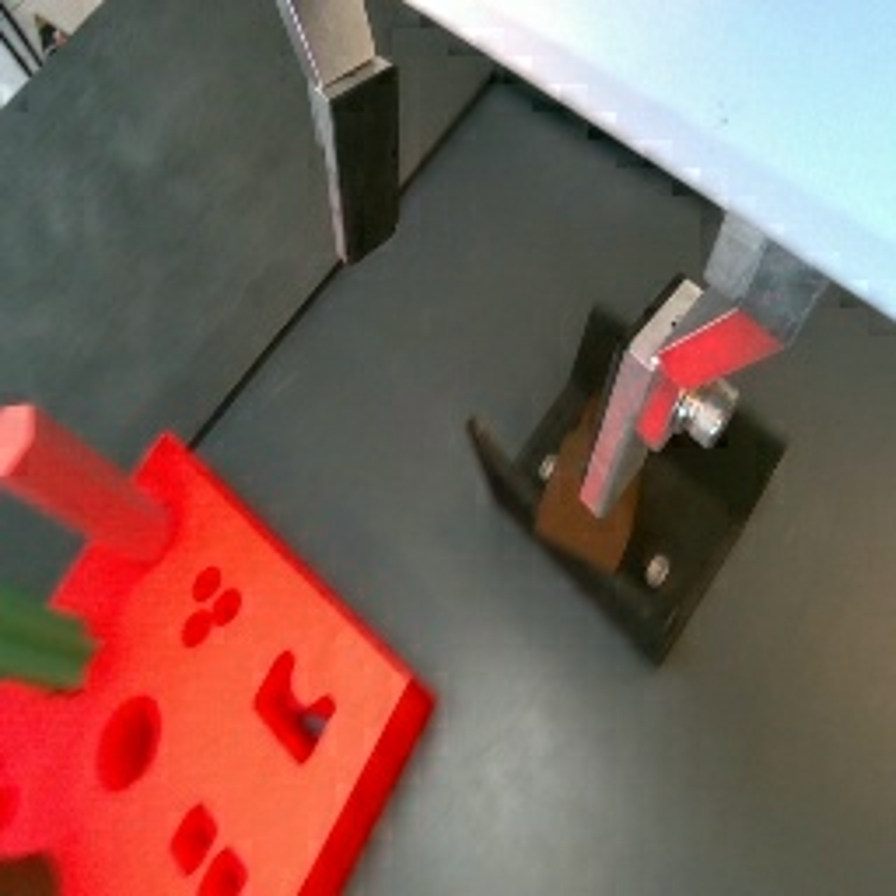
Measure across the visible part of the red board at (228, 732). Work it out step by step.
Physical span ≈ 18.4 cm
Edges: (98, 653), (373, 821)
Span in pixels = √((373 − 98)² + (821 − 653)²) = 322 px
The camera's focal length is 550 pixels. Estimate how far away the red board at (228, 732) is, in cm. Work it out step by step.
Distance = focal length × physical span / span in pixels = 550 × 18.4 / 322 = 31.4 cm
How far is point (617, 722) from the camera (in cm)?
28.4
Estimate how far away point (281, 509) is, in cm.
38.9
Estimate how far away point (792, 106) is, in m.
0.062
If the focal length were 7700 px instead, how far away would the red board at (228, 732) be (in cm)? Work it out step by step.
Distance = focal length × physical span / span in pixels = 7700 × 18.4 / 322 = 440.0 cm
